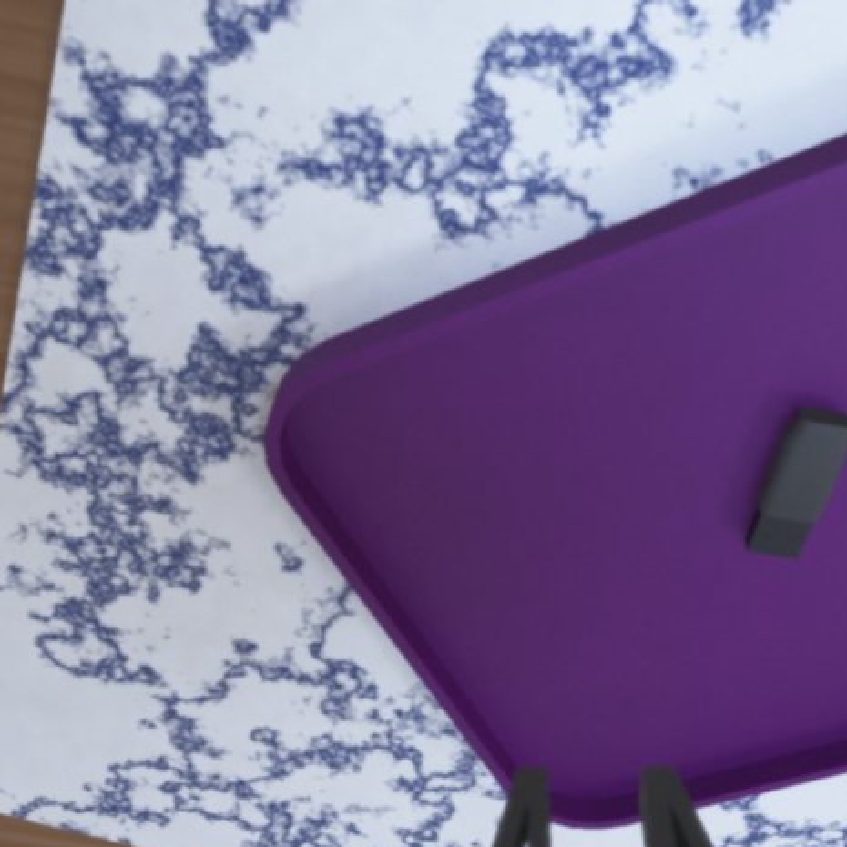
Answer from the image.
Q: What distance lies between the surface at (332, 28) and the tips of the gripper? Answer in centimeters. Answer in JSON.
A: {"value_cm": 13.9}
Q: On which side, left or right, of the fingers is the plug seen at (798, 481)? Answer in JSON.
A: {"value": "right"}
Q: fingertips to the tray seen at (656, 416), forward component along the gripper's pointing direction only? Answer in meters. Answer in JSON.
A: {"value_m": 0.120}
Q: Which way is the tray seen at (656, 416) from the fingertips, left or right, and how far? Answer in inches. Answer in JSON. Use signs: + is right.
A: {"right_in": 0.9}
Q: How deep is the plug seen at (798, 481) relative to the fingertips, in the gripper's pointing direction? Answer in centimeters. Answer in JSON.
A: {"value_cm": 11.2}
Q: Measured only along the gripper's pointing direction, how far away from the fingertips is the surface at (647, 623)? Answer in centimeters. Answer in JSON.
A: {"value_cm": 12.1}
